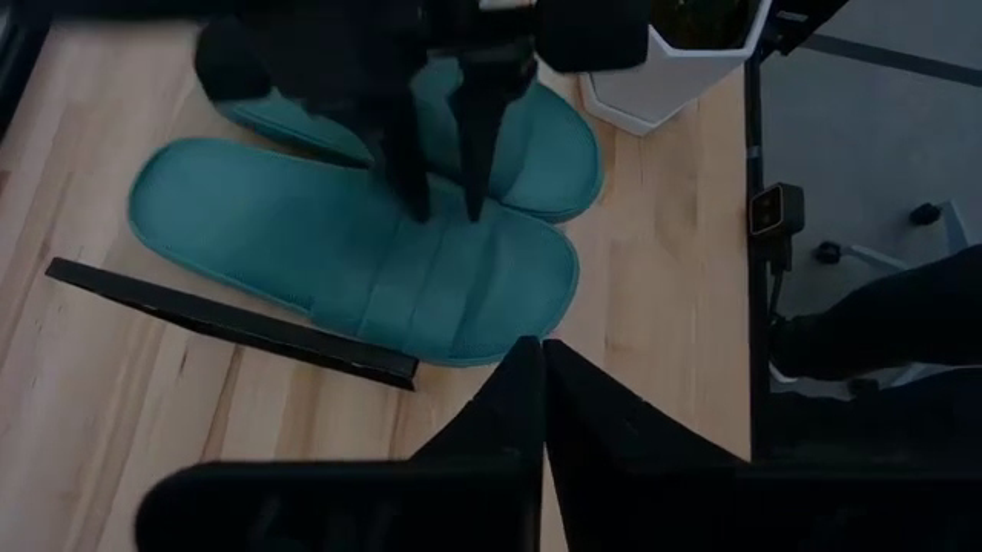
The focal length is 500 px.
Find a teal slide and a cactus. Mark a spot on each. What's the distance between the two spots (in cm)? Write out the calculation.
Teal slide: at (281, 223), depth ≈ 28.5 cm
Cactus: at (700, 23), depth ≈ 41.5 cm
Gap in the image plane ≈ 34.8 cm
Depth gap = 41.5 − 28.5 = 13.0 cm
Distance = √(gap in the image plane² + depth gap²) = √(34.8² + 13.0²) = 37.1 cm
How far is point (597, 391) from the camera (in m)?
0.08
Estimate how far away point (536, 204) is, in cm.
29.8
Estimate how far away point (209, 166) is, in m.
0.29
